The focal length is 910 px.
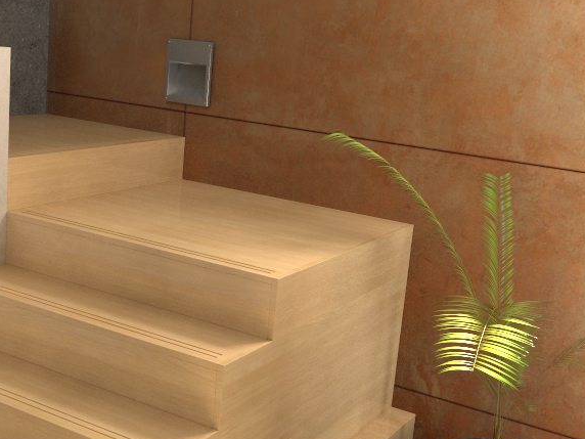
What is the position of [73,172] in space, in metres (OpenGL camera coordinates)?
(-0.79, 0.17, -3.23)

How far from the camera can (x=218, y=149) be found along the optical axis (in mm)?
3734

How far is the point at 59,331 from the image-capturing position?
2.59 m

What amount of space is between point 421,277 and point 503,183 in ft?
1.65

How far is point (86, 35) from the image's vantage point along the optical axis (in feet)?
13.1

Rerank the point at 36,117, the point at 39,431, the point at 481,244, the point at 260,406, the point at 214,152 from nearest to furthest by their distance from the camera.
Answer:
the point at 39,431 → the point at 260,406 → the point at 481,244 → the point at 214,152 → the point at 36,117

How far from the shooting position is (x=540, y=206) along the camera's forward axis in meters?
3.13

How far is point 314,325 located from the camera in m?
2.77

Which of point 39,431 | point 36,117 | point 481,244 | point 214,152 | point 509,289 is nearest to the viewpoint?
point 39,431

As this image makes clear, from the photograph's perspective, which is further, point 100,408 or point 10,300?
point 10,300

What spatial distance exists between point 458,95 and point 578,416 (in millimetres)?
1181

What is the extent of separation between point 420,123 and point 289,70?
572 mm

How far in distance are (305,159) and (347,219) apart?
1.12 ft

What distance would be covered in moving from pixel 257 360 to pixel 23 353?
2.43 ft

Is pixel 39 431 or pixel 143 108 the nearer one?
pixel 39 431

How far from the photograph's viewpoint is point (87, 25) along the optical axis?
3975 millimetres

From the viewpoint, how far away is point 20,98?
4.02m

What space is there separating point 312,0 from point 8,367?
1.75 m

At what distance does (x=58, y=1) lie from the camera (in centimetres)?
404

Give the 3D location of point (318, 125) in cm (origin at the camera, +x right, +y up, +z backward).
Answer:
(10, 36, -349)

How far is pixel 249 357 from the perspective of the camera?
7.99ft

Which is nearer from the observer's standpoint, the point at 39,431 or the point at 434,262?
the point at 39,431

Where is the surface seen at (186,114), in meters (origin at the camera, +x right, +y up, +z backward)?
(-0.44, 0.44, -3.78)
